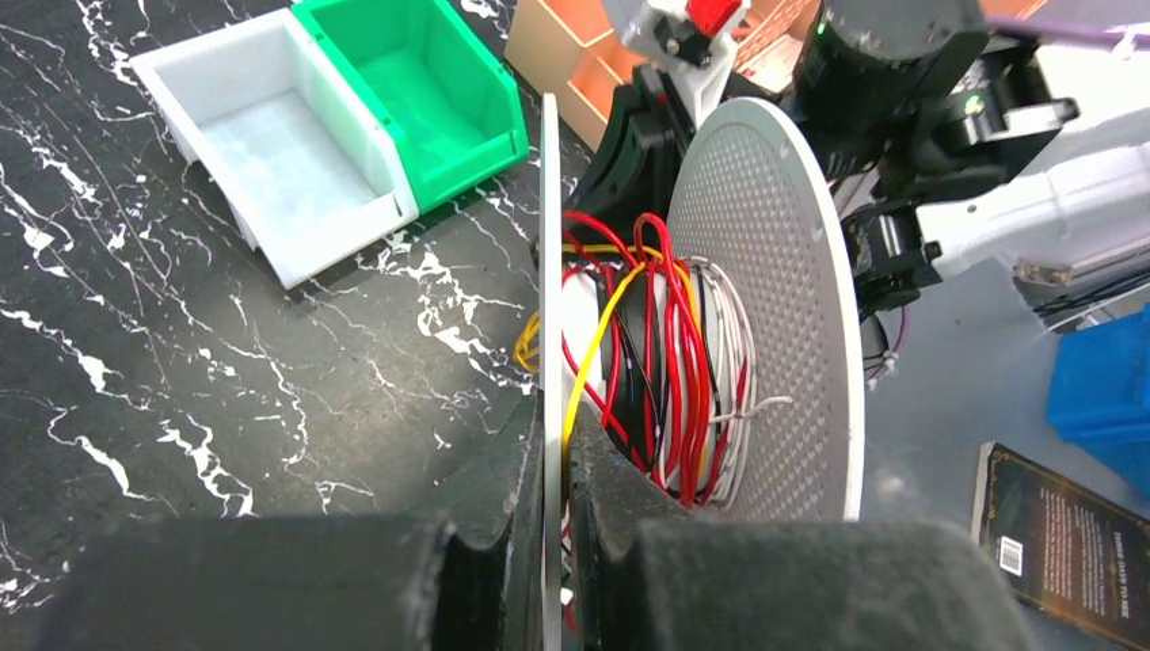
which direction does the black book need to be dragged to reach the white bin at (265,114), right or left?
left
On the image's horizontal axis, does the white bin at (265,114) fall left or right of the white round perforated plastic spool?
left
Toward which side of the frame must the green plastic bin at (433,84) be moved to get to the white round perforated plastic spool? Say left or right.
right
